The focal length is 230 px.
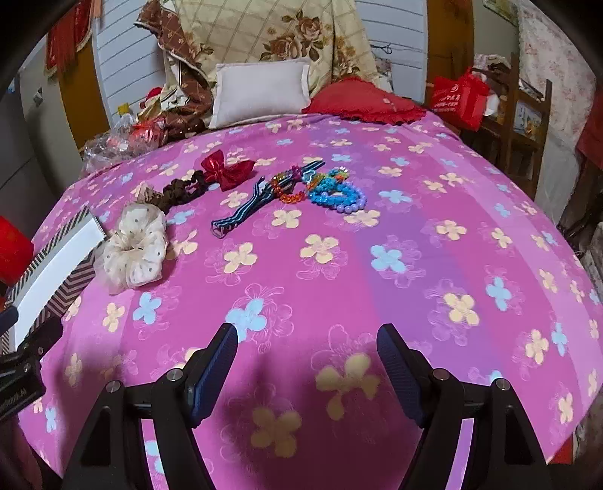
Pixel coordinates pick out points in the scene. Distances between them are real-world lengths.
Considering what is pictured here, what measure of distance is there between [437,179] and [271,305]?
349 millimetres

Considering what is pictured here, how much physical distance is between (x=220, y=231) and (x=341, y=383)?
21.3cm

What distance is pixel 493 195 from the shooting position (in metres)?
0.31

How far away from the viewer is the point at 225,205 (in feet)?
1.01

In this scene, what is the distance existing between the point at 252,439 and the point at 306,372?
6.5 centimetres

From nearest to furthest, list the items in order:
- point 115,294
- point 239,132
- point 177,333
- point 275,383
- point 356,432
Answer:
point 356,432 < point 275,383 < point 177,333 < point 115,294 < point 239,132

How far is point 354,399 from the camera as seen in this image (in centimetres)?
14.1

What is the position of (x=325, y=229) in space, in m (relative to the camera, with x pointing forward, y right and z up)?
(0.258, 0.024, 0.042)

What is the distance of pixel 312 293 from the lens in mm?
203

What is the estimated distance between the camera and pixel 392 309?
0.19 meters

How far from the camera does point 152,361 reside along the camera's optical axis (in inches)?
6.42

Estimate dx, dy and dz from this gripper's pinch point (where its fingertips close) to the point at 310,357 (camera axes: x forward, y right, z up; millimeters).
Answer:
(36, 4, -32)

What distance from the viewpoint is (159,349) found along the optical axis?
6.75 inches

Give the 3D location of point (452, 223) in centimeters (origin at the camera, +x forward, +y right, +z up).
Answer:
(25.8, 19.6, 5.7)

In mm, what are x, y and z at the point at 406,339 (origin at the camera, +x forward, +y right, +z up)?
(168, 83, -58)

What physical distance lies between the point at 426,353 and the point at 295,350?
0.344 feet

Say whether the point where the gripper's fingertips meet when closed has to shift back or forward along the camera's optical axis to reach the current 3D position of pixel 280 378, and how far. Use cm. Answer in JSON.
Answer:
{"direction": "forward", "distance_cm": 2.6}

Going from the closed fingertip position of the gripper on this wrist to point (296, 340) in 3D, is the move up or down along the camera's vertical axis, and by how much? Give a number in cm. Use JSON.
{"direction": "down", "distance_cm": 2.1}

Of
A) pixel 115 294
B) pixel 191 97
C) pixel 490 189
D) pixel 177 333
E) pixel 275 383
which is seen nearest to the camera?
pixel 275 383

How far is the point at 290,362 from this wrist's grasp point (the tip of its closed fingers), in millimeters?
50

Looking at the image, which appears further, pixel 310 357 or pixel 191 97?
pixel 191 97

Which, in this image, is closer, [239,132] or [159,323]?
[159,323]

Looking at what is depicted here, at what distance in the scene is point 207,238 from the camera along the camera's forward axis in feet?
0.86

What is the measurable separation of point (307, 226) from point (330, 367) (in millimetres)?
161

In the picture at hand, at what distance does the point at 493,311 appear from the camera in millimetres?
170

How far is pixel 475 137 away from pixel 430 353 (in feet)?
3.84

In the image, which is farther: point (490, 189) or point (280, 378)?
point (490, 189)
